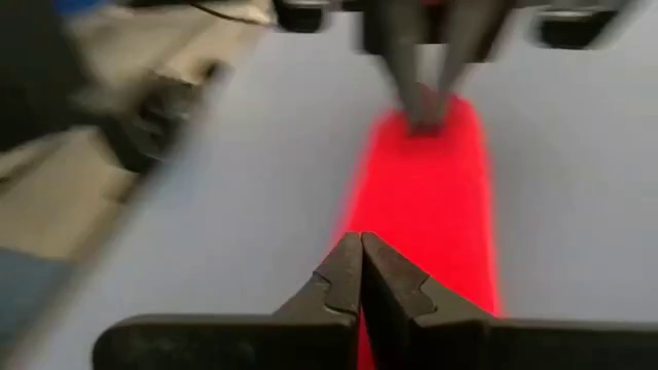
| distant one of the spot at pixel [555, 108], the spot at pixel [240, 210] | the spot at pixel [555, 108] |
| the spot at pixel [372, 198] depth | 12.8 centimetres |
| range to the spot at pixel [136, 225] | 17.8 centimetres |
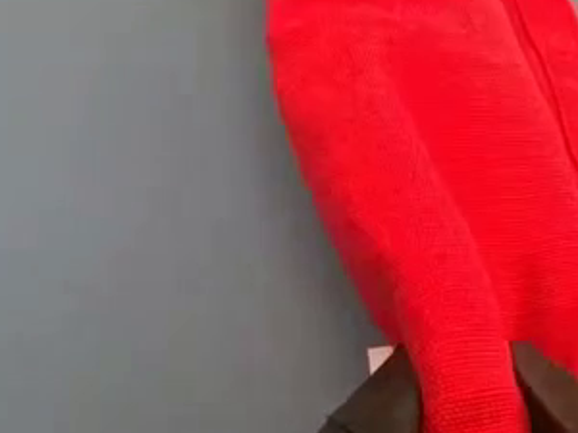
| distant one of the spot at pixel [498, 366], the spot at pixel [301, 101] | the spot at pixel [301, 101] |
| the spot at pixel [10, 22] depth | 17.4 centimetres |
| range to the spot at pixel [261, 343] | 12.2 centimetres |
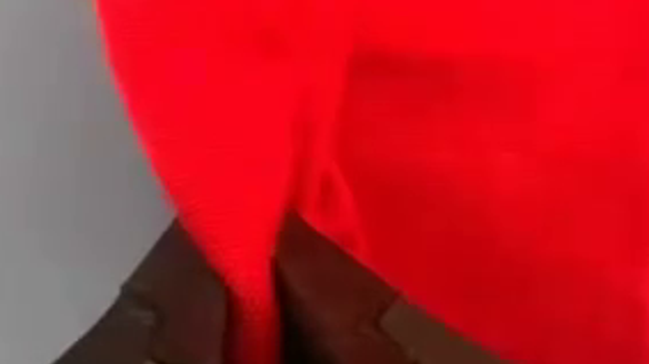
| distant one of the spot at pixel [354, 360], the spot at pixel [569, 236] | the spot at pixel [569, 236] |
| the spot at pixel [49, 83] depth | 12.3 centimetres |
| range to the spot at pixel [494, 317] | 12.4 centimetres |
